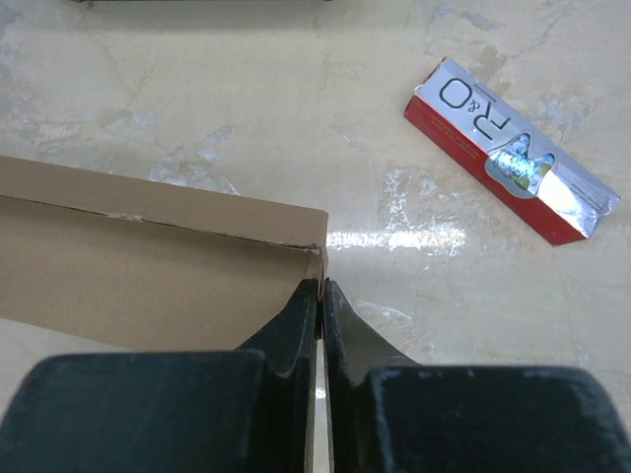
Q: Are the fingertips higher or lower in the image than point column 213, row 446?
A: The fingertips are higher in the image.
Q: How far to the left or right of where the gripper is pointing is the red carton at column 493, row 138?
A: Should be 14.1 centimeters right.
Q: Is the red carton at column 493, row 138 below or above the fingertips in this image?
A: In the image, the red carton at column 493, row 138 is above the fingertips.
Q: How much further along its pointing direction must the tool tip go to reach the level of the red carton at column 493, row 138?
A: Close to 18.8 centimeters.
